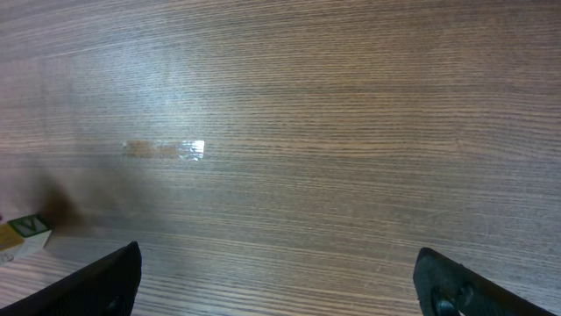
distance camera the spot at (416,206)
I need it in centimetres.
~22.6cm
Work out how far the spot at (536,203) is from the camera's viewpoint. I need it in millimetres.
~206mm
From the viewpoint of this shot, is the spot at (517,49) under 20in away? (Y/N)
Y
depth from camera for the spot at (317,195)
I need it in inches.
~9.6in
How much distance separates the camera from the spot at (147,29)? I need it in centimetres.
~26.9cm
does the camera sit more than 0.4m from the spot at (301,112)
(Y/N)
N
